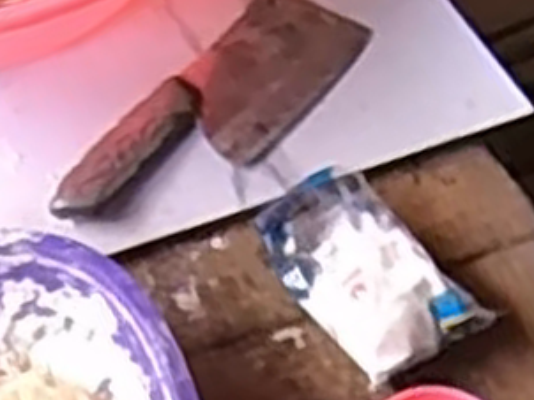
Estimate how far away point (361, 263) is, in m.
0.726
